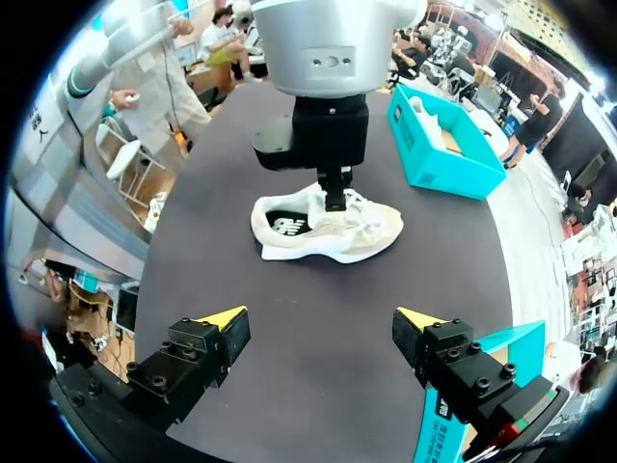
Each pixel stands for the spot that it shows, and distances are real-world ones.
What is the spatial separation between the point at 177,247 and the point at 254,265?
0.19m

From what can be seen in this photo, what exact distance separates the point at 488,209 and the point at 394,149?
0.38m

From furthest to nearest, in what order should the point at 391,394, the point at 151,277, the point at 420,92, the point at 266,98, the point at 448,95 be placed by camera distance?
the point at 448,95
the point at 266,98
the point at 420,92
the point at 151,277
the point at 391,394

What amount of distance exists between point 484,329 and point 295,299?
0.46 metres

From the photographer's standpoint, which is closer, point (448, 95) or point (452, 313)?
point (452, 313)

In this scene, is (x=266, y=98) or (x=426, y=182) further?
(x=266, y=98)

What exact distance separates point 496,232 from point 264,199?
65.7 centimetres

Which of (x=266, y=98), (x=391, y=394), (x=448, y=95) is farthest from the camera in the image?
(x=448, y=95)

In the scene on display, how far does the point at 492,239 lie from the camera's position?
1.485 ft

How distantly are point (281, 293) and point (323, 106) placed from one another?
312 millimetres

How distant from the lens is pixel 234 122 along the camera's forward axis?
0.56 meters

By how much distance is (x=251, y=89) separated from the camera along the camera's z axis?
2.223 feet

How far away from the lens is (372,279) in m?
0.38

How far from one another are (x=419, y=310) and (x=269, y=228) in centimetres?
32.9

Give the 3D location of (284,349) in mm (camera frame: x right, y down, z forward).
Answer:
(-66, 199, 316)

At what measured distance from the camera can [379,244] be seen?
0.37 m

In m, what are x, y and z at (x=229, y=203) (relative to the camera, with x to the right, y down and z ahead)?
(-0.211, -0.078, 0.427)

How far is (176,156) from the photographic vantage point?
0.91 metres

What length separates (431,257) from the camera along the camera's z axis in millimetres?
413

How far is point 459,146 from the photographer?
23.53 inches

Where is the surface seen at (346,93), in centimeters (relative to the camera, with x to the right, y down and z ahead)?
(1.6, -9.6, 11.0)

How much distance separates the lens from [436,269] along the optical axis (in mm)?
401

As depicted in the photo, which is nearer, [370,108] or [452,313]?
[452,313]
